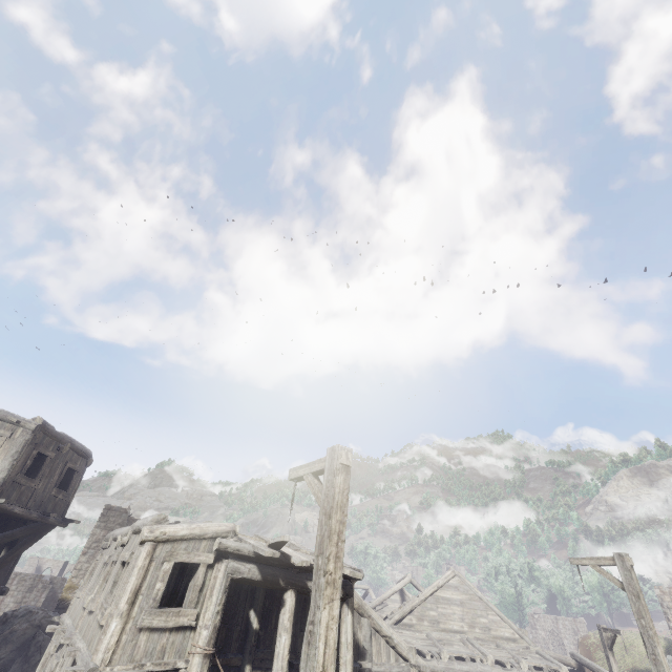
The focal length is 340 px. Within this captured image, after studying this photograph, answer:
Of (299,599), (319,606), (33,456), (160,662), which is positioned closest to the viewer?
(319,606)

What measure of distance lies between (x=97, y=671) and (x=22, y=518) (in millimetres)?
9708

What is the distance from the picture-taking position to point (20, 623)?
17594 mm

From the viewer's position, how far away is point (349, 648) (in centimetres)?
1024

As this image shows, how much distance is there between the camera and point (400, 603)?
101ft

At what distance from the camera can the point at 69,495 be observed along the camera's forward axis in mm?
15672

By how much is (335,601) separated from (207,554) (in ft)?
22.7

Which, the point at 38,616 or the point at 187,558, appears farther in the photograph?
the point at 38,616

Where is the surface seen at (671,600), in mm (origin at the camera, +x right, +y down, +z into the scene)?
(21092, 16603, 21125)

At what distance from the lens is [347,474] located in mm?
4961

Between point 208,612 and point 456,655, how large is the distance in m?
15.2

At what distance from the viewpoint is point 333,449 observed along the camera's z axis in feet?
16.9

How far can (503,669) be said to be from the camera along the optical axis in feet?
54.9

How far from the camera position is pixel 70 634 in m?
10.2

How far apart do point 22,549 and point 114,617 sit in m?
11.3

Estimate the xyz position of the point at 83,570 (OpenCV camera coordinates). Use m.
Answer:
(-17.31, 16.09, 23.03)

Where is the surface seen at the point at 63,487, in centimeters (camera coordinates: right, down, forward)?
(-1261, 702, 1555)

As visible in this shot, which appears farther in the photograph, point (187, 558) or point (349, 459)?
point (187, 558)

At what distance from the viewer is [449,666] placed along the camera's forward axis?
643 inches

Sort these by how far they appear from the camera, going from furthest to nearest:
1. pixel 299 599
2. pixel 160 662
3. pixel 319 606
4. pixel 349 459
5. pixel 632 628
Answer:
pixel 632 628
pixel 299 599
pixel 160 662
pixel 349 459
pixel 319 606

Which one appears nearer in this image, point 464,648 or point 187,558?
point 187,558

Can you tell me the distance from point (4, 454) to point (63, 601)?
16.7 m

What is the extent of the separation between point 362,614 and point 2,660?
17.9m
